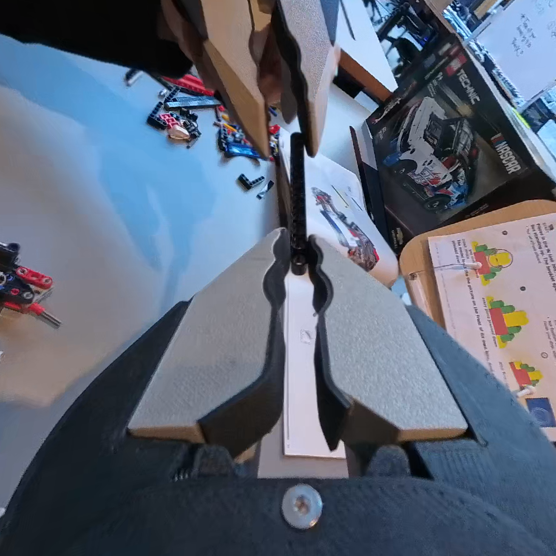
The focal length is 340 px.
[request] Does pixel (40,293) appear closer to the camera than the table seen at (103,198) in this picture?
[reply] yes
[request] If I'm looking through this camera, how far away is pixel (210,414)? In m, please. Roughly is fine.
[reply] around 0.07 meters
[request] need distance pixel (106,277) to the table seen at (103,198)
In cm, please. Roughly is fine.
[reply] around 9 centimeters
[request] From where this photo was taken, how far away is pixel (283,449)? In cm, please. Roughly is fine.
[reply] around 34 centimeters
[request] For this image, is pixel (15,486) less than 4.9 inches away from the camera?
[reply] no
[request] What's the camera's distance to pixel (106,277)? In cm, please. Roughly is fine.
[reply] around 32 centimeters
